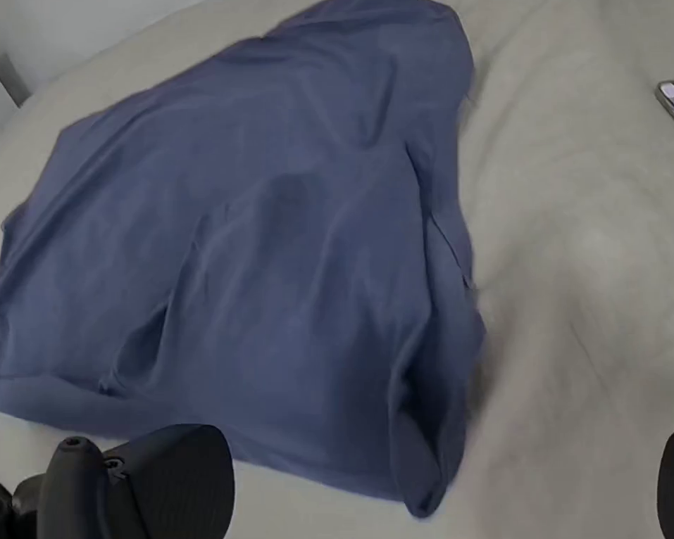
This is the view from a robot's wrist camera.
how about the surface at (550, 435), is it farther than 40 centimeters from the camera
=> No.
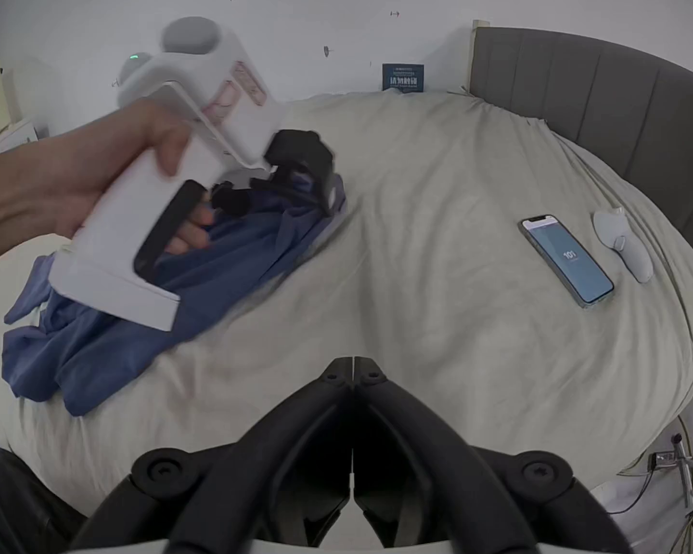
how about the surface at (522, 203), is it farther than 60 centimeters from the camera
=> No.
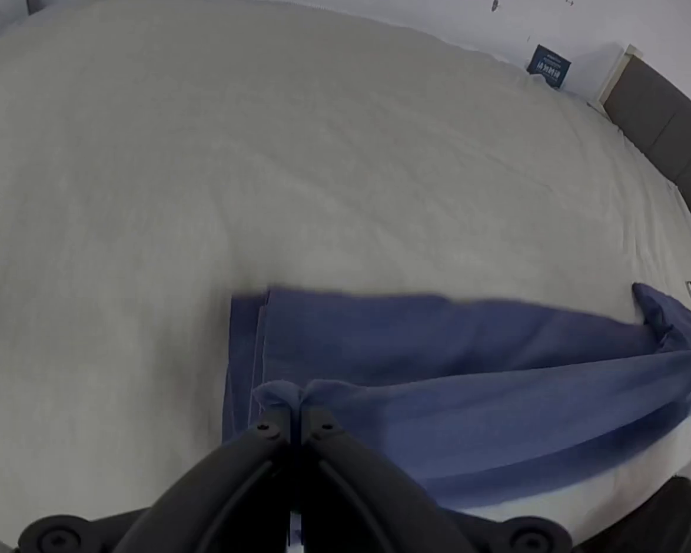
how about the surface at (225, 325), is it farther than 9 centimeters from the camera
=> Yes.
